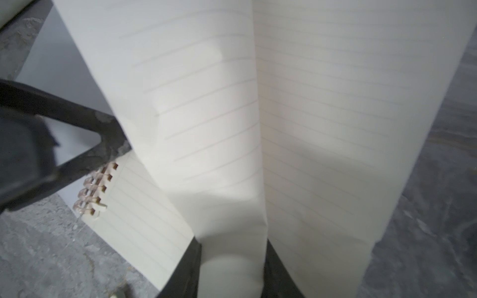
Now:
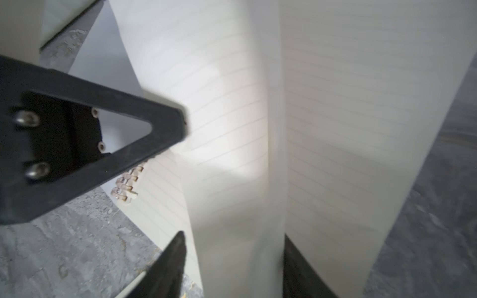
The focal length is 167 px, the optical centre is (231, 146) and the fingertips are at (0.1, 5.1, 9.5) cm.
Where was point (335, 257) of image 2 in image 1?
[321, 270]
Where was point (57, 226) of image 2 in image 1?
[14, 246]
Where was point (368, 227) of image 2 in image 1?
[355, 236]
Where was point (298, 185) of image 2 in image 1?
[280, 190]
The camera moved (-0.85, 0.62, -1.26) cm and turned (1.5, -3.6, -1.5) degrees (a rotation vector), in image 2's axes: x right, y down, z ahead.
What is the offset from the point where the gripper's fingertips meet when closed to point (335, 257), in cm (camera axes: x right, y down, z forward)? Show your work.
Match in image 1: (321, 270)
Lens distortion: small
Corrected for the turn = (321, 270) rotated by (-1.5, 3.6, 1.5) degrees = (334, 284)
Parallax in y = 284 - 257 = 27 px
Pixels from centre = 284 - 146 = 138 px
Depth = (focal length * move down - pixels from centre * move ahead) / parallax = (167 * 0.62 - 138 * (-1.26)) / 27 = (103.54 - (-173.88)) / 27 = 277.42 / 27 = 10.3 cm
Right of the camera ≈ 6.4 cm
Down from the camera ≈ 6.4 cm
From the fingertips = (right, down, depth) - fingertips = (6.4, 6.4, 10.3) - (0.1, 5.1, 9.5) = (6.3, 1.3, 0.8) cm
Between the fingers? no
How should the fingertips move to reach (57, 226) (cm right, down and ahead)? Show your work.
Match in image 1: (14, 246)
Lens distortion: small
Corrected for the turn = (14, 246) rotated by (-1.5, 3.6, 1.5) degrees = (35, 239)
Parallax in x = 35 - 57 = -22 px
Pixels from centre = 35 - 231 = -196 px
Depth = (focal length * move right - pixels from centre * move ahead) / parallax = (167 * (-0.85) - (-196) * (-1.26)) / (-22) = (-141.95 - 246.96) / (-22) = -388.91 / (-22) = 17.7 cm
Right of the camera ≈ -18.5 cm
Down from the camera ≈ 8.0 cm
From the fingertips = (right, down, depth) - fingertips = (-18.5, 8.0, 17.7) - (0.1, 5.1, 9.5) = (-18.6, 2.9, 8.2) cm
Between the fingers? no
